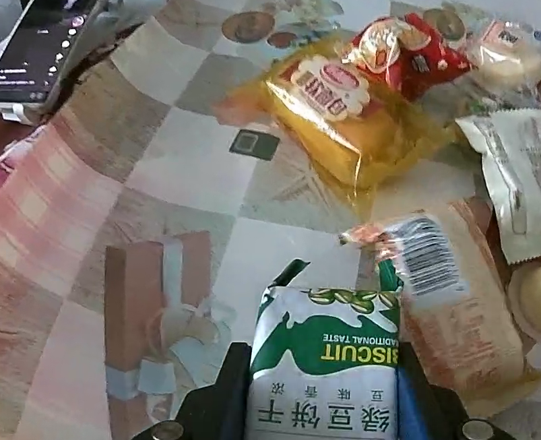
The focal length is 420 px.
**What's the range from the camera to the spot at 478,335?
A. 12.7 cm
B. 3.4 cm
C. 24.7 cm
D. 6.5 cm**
A

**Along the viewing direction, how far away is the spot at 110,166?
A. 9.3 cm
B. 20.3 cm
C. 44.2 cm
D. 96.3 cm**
B

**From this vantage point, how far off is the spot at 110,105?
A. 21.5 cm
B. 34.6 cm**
A

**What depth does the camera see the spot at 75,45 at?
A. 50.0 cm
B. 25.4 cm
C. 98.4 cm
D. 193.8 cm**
B

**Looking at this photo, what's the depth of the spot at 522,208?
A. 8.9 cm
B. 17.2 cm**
B

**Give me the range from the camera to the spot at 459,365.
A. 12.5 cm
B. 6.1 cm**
A

